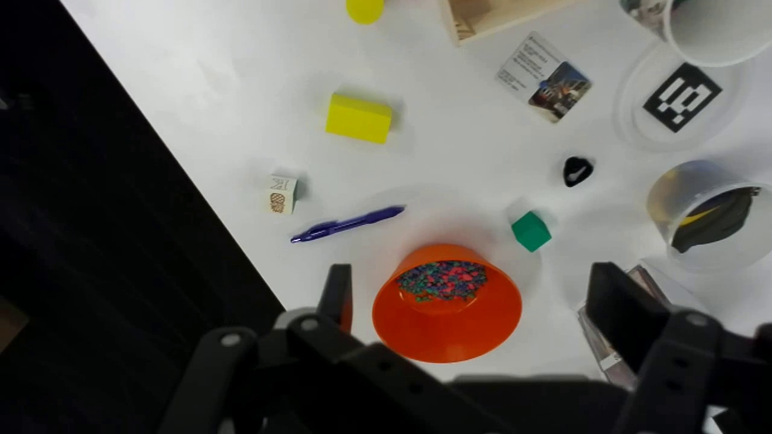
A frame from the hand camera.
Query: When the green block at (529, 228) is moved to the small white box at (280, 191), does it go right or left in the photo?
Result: left
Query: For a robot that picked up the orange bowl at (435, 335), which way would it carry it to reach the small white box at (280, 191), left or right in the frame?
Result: left
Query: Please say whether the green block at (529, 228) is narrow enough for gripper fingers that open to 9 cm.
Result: yes
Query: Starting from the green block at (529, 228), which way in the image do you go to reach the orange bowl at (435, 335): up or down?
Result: down
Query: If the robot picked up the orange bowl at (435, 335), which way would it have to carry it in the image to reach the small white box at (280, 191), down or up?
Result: up
